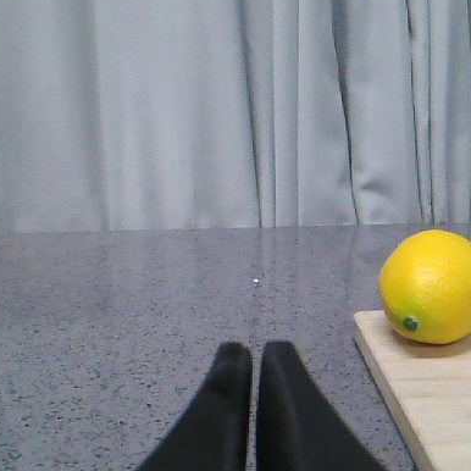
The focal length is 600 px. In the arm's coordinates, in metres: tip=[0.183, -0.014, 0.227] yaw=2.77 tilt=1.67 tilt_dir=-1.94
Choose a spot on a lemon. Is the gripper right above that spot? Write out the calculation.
Lemon: pixel (436, 286)
Going straight down, the gripper lands: below the picture
Offset right in the picture ≈ 0.109 m
Offset up in the picture ≈ 0.222 m
Picture right, in the arm's axes = (cos(yaw), sin(yaw)) = (cos(2.77), sin(2.77)) = (-0.932, 0.363)
Picture up, in the arm's axes = (-sin(yaw), cos(yaw)) = (-0.363, -0.932)
Move = offset right × picture right + offset up × picture up = 0.109 × (-0.932, 0.363) + 0.222 × (-0.363, -0.932) = (-0.182, -0.167) m
Target = tip + move = (0.183, -0.014) + (-0.182, -0.167) = (0.001, -0.181) m
Distance to move = √((-0.182)² + (-0.167)²) = 0.247 m
Lined up (within 0.02 m)? 0.247 ≥ 0.02, so no
